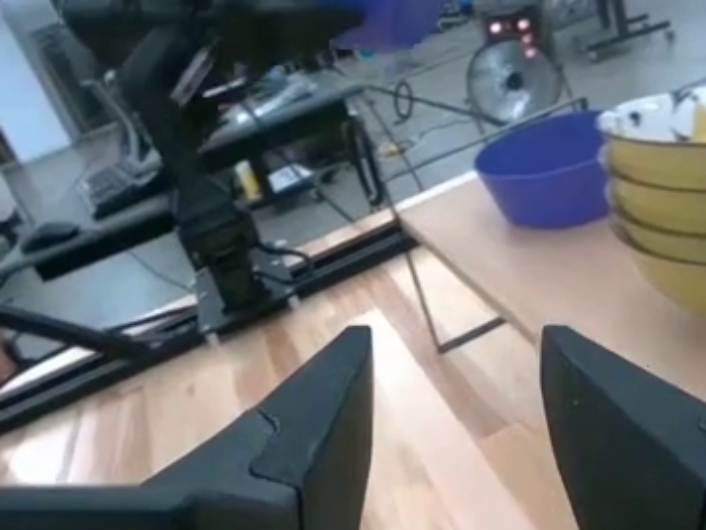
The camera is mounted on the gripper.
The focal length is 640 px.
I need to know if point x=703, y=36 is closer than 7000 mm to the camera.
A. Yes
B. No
A
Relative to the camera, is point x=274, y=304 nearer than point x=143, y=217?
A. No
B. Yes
B
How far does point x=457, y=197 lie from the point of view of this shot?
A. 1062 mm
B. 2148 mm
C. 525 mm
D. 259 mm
C
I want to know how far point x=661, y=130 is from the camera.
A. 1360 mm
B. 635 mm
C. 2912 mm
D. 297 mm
D
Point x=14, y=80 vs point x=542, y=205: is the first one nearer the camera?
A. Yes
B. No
B
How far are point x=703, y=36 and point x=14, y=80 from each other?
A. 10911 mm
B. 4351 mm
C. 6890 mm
B
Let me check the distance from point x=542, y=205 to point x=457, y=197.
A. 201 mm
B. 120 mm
B
